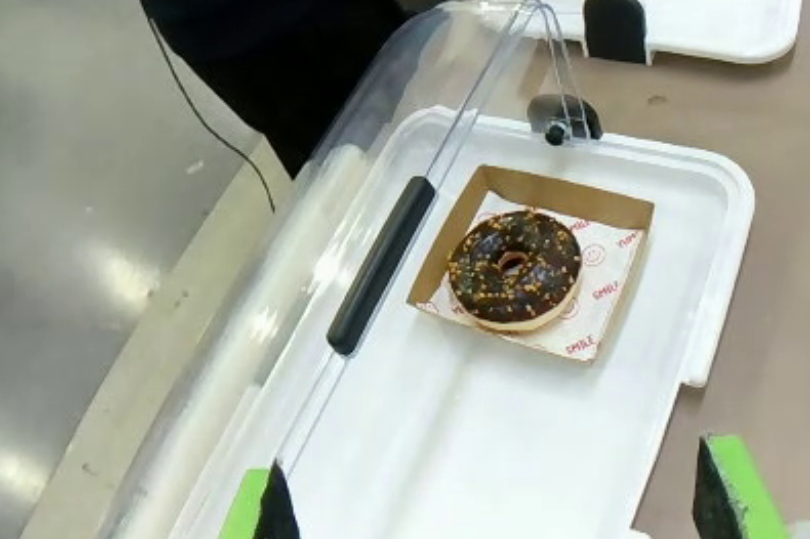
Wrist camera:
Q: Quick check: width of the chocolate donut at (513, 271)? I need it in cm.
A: 9.4cm
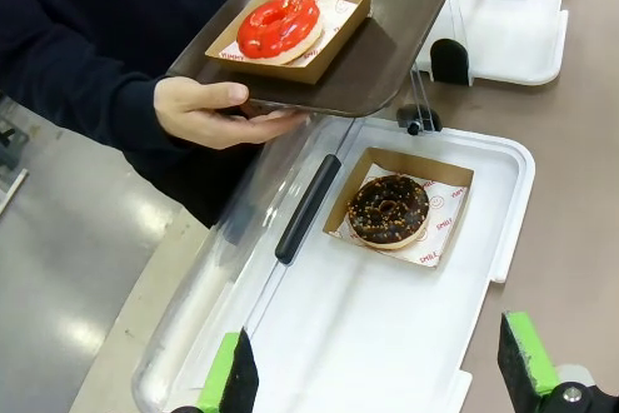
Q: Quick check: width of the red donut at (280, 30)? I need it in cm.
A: 8.6cm
